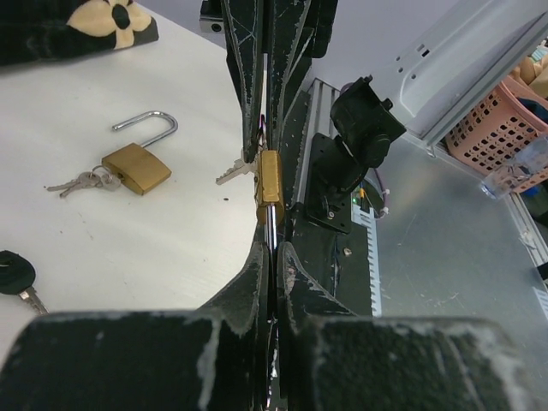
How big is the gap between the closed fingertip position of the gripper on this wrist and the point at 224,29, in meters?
0.13

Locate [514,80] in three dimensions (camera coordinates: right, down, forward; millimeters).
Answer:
(601, -319, 844)

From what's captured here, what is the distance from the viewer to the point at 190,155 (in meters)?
0.42

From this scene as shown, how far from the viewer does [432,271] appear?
48.7 centimetres

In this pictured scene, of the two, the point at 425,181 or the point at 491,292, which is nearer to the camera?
the point at 491,292

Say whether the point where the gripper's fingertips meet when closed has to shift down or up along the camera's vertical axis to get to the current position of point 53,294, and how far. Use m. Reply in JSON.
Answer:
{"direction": "down", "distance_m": 0.052}

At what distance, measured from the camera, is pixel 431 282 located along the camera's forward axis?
18.43 inches

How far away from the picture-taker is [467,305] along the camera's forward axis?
47.3cm

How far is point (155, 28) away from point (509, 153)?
2.442 feet

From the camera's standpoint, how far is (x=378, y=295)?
0.41 meters

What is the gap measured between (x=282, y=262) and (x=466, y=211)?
0.64 meters

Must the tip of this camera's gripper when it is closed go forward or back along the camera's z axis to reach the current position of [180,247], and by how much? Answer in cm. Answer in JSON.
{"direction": "forward", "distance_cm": 18.7}

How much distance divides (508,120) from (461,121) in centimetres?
9.8

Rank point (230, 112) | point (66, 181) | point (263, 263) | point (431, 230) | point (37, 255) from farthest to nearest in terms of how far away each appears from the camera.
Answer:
point (431, 230) → point (230, 112) → point (66, 181) → point (37, 255) → point (263, 263)

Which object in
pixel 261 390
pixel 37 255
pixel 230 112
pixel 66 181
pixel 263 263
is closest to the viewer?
pixel 261 390

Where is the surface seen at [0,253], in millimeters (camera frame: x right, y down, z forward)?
(-214, 37, 253)

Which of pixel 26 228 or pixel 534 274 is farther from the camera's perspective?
pixel 534 274

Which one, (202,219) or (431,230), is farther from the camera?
(431,230)

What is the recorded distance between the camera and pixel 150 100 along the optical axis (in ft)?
1.48

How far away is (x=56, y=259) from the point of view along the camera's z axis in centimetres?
27.9

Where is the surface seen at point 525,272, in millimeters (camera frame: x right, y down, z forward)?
(450, 124, 603)

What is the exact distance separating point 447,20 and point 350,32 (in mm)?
338

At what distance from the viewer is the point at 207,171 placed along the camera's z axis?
1.371 ft

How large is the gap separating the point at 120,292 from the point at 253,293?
241mm

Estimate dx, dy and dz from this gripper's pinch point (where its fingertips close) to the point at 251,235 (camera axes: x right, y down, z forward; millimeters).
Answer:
(-30, 16, 237)

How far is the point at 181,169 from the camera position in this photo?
0.40 meters

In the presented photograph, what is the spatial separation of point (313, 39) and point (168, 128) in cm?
29.0
